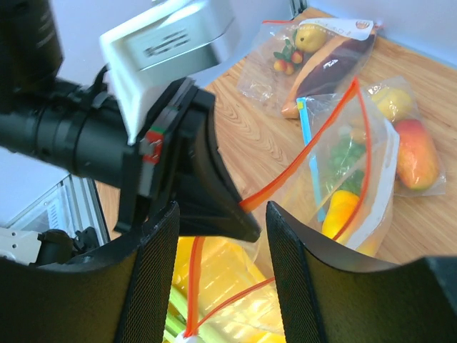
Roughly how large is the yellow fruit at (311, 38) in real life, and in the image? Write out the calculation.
Actual size ≈ 6.1 cm
Endpoints: (296, 35), (325, 42)
Size in pixels = √((325 − 296)² + (42 − 35)²) = 30 px
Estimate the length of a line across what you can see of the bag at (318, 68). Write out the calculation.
Actual size ≈ 24.0 cm
Endpoints: (245, 63), (359, 71)
Size in pixels = √((359 − 245)² + (71 − 63)²) = 114 px
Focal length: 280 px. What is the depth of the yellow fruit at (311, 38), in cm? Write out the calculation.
Distance = focal length × actual size / size in pixels = 280 × 6.1 / 30 = 56.9 cm
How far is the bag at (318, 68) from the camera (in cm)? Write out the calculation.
Distance = focal length × actual size / size in pixels = 280 × 24.0 / 114 = 58.9 cm
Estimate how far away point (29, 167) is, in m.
0.680
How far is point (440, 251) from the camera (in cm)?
35.5
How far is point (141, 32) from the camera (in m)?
0.106
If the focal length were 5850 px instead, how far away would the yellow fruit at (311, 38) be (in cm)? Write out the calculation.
Distance = focal length × actual size / size in pixels = 5850 × 6.1 / 30 = 1189.5 cm
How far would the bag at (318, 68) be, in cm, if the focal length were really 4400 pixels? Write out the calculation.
Distance = focal length × actual size / size in pixels = 4400 × 24.0 / 114 = 926.3 cm
